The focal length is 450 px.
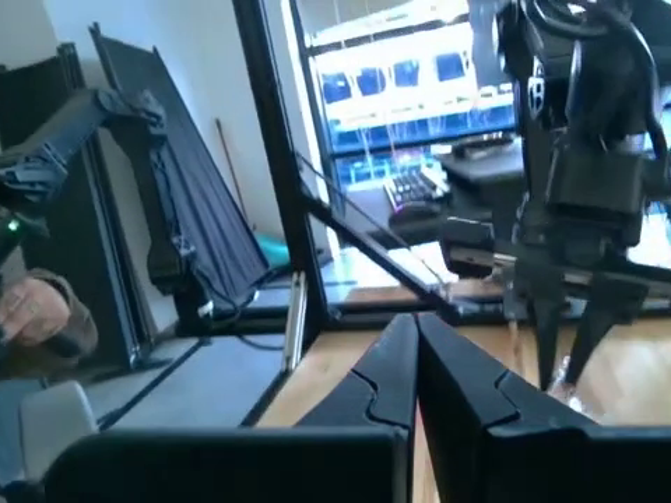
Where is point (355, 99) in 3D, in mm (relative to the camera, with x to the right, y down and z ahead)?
(164, -1184, 3526)

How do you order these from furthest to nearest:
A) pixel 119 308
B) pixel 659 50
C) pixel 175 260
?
1. pixel 119 308
2. pixel 175 260
3. pixel 659 50

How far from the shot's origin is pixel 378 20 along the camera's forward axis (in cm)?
329.3

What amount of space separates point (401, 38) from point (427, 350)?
362.5 cm

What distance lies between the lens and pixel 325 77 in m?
3.53

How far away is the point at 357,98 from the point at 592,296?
137.28 inches

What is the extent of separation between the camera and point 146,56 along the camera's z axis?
10.345 ft

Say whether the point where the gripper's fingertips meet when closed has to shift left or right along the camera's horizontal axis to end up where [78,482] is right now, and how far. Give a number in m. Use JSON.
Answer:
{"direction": "left", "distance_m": 0.041}

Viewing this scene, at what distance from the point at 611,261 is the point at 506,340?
0.38 metres

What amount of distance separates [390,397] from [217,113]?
3.98m

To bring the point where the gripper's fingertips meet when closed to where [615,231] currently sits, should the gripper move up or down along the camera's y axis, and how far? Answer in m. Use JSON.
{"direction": "up", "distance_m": 0.031}

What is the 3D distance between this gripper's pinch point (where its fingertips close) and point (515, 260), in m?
0.20

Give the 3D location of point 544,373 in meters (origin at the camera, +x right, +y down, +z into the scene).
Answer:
(0.126, 0.074, 0.262)

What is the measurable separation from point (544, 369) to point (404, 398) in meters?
0.23

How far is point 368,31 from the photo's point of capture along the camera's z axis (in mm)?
3331

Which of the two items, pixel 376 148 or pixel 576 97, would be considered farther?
pixel 376 148

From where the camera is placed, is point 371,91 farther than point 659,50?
Yes

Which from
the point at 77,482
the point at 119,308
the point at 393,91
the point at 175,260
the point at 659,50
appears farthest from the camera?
the point at 393,91

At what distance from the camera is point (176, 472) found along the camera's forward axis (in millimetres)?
36

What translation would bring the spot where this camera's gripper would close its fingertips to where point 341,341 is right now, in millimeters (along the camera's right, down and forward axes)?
(-10, 122, 600)

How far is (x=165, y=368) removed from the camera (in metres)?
2.66

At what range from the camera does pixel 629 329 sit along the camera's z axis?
1.869ft

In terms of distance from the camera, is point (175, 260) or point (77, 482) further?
point (175, 260)

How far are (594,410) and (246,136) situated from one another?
363.4 centimetres

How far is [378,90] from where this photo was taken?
136.20 inches

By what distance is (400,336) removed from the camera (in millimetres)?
89

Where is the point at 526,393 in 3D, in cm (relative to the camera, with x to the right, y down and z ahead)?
(2.8, 2.1, 6.4)
